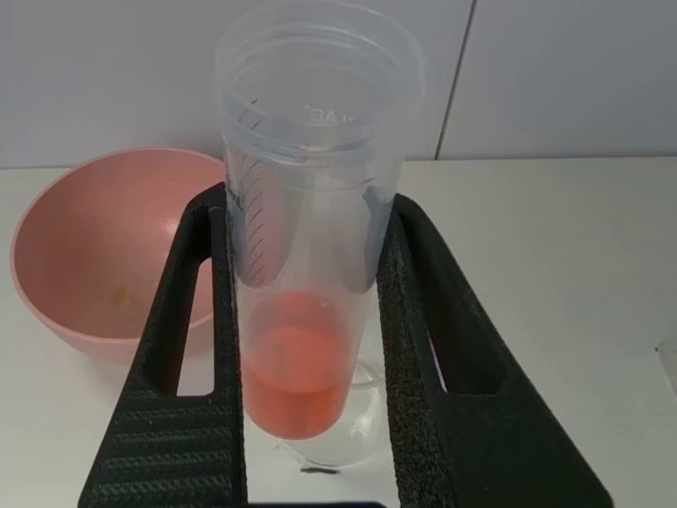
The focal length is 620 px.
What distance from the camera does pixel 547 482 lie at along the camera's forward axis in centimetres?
7.2

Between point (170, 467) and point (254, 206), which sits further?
point (254, 206)

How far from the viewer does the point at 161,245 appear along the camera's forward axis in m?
0.42

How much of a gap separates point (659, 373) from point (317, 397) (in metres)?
0.33

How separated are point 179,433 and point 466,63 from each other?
42.1cm

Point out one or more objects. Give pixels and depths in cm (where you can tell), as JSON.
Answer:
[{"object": "clear red-pigment test tube", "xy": [307, 268]}, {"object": "pink round bowl", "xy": [96, 249], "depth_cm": 40.0}]

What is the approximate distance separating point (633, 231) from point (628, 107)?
0.316 feet

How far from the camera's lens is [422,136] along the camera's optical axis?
49.8 centimetres

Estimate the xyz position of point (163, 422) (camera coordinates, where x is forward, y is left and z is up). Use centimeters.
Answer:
(7.5, 2.2, -2.1)

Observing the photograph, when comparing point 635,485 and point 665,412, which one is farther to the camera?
point 665,412

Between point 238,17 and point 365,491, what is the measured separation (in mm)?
300

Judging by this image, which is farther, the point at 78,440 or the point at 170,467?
the point at 78,440

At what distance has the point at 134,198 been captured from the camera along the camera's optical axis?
1.338ft

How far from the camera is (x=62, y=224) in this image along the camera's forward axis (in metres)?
0.38

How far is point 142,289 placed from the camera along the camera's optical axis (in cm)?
40.6

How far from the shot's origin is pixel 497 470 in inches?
2.86

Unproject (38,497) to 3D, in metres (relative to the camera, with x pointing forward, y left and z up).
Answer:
(0.328, 0.167, -0.137)

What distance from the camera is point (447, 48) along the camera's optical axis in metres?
0.44
